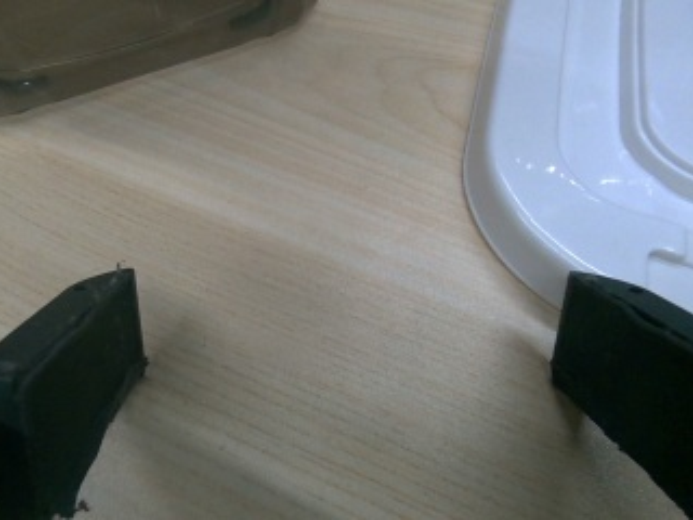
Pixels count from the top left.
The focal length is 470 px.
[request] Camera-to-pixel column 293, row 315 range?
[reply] 0.105m
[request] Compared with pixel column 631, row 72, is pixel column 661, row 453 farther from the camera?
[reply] No
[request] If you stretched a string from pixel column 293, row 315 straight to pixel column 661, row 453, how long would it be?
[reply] 0.068m
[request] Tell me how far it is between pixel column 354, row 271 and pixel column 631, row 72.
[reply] 0.095m
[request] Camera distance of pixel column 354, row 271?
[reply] 0.111m
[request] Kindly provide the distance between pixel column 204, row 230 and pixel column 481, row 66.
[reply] 0.098m
